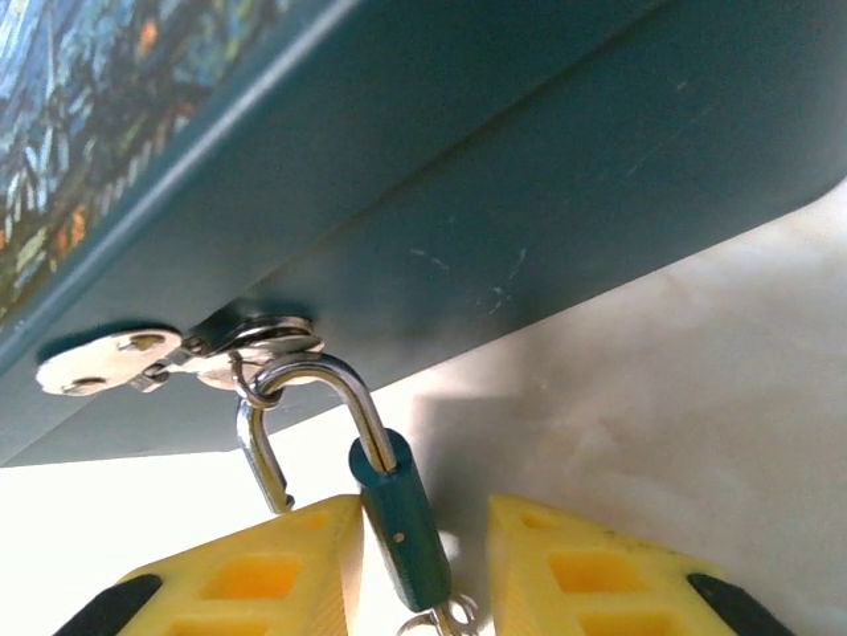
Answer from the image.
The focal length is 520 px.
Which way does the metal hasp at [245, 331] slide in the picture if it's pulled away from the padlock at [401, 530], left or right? left
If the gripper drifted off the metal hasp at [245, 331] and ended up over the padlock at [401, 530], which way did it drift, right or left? right
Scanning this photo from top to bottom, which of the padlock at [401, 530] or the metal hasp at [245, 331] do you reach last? the padlock
